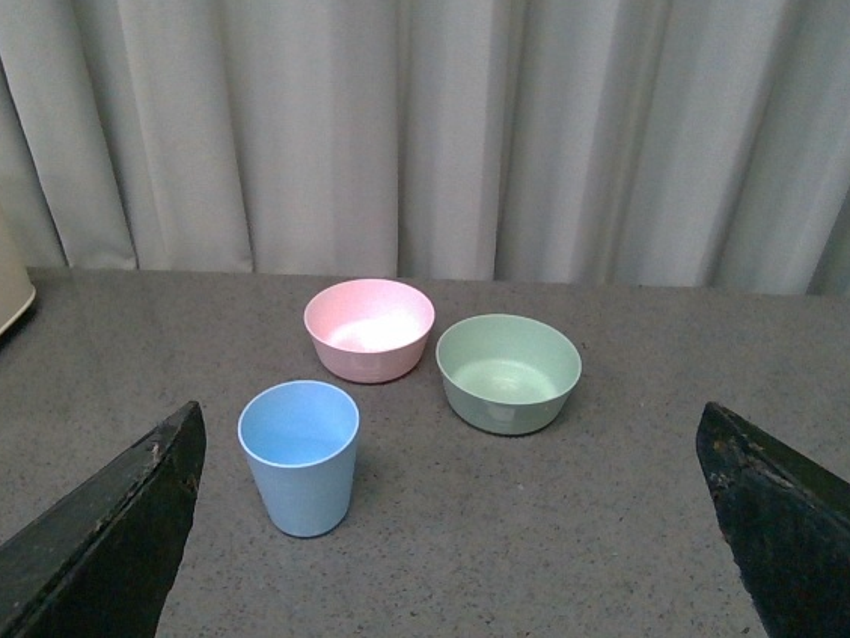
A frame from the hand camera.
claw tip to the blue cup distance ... 34.3 centimeters
